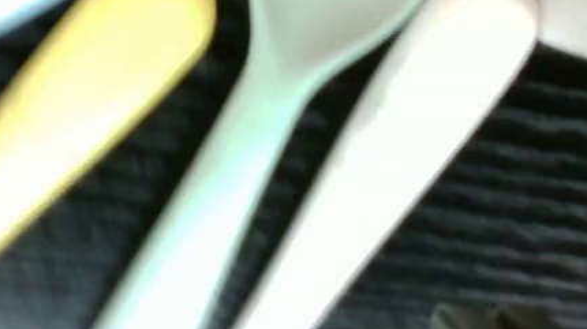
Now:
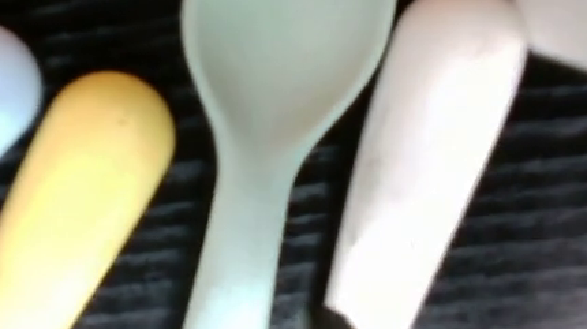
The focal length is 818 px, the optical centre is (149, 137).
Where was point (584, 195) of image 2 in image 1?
[541, 189]
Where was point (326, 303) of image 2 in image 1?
[295, 221]
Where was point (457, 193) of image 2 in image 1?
[439, 152]
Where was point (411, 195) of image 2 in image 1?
[399, 143]
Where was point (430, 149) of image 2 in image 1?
[429, 106]
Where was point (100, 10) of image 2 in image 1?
out of view
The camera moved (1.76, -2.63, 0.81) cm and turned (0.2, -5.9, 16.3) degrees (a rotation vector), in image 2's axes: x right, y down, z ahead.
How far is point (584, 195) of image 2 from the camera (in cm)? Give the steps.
Match in image 1: (541, 189)
Lens distortion: small
Without the rotation = (541, 189) rotated by (-0.2, 5.9, -16.3) degrees = (648, 64)
Disparity in y = 64 - 195 = -131 px
Pixels from centre = 64 - 137 = -73 px
Depth = (focal length × move down - pixels from centre × move ahead) / disparity = (818 × (-2.63) - (-73) × 0.81) / (-131) = (-2151.34 - (-59.13)) / (-131) = -2092.21 / (-131) = 16.0 cm
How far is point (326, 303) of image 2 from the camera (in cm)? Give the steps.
Match in image 1: (295, 221)
Lens distortion: small
Without the rotation = (295, 221) rotated by (-0.2, 5.9, -16.3) degrees = (402, 168)
Disparity in y = 168 - 303 = -135 px
Pixels from centre = 168 - 137 = 31 px
Depth = (focal length × move down - pixels from centre × move ahead) / disparity = (818 × (-2.63) - 31 × 0.81) / (-135) = (-2151.34 - 25.11) / (-135) = -2176.45 / (-135) = 16.1 cm
